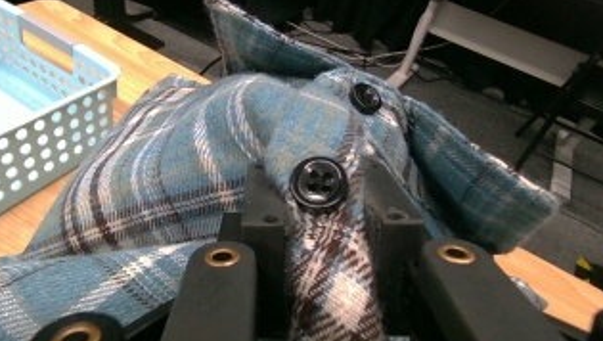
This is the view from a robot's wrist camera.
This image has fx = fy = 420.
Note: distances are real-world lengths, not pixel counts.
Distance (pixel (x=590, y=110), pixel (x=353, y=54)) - 41.7 inches
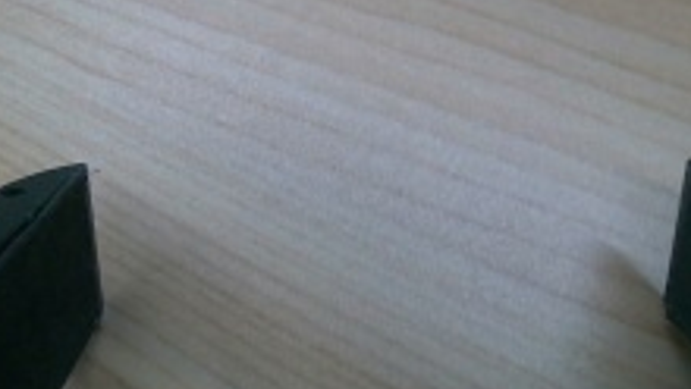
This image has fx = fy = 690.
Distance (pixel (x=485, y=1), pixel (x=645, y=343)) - 2.7 inches
